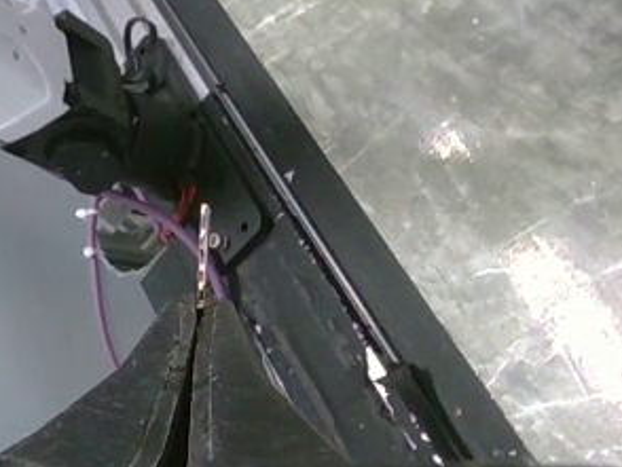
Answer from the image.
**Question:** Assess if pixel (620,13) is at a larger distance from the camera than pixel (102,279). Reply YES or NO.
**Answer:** NO

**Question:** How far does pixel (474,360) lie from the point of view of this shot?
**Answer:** 438 mm or so.

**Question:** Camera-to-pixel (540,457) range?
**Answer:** 411 mm.

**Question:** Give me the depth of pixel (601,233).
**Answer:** It's 408 mm away.

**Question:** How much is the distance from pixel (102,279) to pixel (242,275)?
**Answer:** About 138 mm apart.

